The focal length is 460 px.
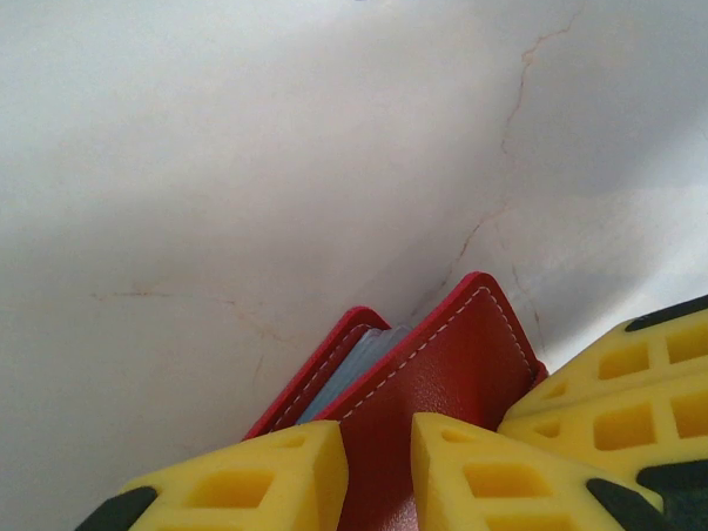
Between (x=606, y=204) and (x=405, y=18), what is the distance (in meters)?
0.090

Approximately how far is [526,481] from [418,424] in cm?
2.1

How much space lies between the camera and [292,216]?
0.335 feet

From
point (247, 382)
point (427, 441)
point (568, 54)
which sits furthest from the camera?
point (568, 54)

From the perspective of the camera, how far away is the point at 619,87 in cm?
15.2

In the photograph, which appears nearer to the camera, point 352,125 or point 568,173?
point 352,125

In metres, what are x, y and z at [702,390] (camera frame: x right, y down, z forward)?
(0.057, 0.021, 0.074)

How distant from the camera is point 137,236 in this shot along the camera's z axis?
3.47 inches

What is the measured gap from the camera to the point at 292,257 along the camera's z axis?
0.335 feet

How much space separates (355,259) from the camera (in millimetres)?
109

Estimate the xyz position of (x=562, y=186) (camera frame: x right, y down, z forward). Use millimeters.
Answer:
(64, -24, 140)

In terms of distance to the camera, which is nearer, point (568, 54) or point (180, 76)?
point (180, 76)

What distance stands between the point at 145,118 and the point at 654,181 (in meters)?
0.165

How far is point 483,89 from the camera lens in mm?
125

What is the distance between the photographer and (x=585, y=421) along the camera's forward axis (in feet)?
0.277

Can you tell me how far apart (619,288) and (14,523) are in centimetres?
17.0

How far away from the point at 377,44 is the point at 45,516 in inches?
4.66

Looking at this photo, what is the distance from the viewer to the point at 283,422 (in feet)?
0.327

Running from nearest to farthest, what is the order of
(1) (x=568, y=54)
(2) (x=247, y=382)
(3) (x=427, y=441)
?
(3) (x=427, y=441) < (2) (x=247, y=382) < (1) (x=568, y=54)

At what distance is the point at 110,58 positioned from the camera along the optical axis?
0.085m

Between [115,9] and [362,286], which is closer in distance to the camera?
[115,9]

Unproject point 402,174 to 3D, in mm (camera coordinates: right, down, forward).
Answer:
(12, -23, 114)
